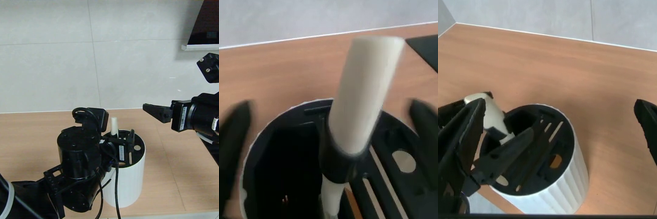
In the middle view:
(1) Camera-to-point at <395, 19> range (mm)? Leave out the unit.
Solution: 612
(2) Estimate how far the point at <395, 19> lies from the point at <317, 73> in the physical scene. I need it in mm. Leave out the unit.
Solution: 298
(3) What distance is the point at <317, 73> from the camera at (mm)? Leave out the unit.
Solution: 453
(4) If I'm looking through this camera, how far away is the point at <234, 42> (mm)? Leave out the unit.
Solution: 510
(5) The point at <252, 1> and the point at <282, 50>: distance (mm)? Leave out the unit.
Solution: 112
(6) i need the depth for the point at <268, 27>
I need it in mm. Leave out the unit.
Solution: 513
